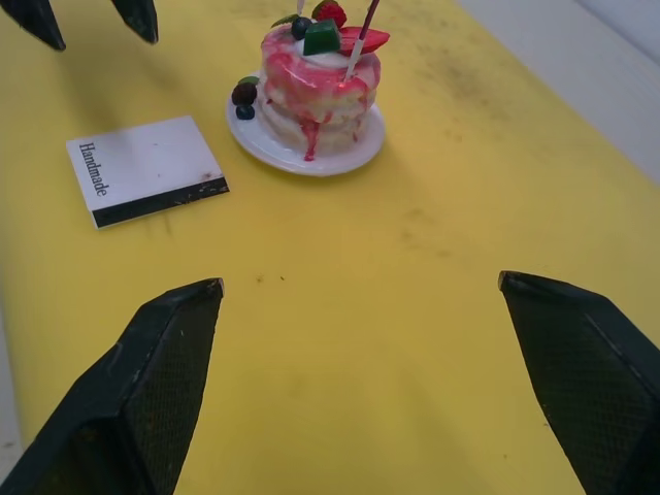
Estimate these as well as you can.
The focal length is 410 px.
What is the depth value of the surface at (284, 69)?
25.3 cm
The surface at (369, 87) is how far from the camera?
26.5 cm
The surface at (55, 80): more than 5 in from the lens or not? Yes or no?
Yes
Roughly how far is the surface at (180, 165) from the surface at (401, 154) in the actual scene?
16.9 cm
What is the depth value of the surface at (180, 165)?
27.5 cm
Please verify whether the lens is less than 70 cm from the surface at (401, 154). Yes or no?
Yes
